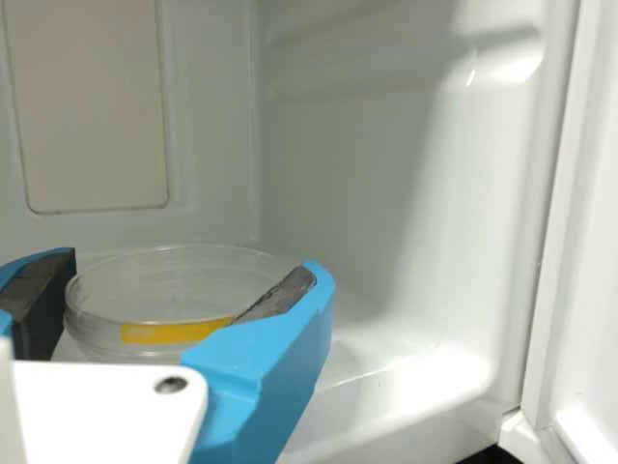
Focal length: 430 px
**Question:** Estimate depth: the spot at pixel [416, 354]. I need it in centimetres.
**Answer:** That's 21.3 centimetres.

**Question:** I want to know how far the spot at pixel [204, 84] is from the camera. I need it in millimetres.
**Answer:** About 362 millimetres from the camera.

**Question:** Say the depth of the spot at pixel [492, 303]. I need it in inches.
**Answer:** Estimated at 7.6 inches.

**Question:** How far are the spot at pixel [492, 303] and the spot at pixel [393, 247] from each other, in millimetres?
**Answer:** About 69 millimetres, straight-line.

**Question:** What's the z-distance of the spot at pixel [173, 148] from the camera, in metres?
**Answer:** The spot at pixel [173, 148] sits about 0.361 metres away.

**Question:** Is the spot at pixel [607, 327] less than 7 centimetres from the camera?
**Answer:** no

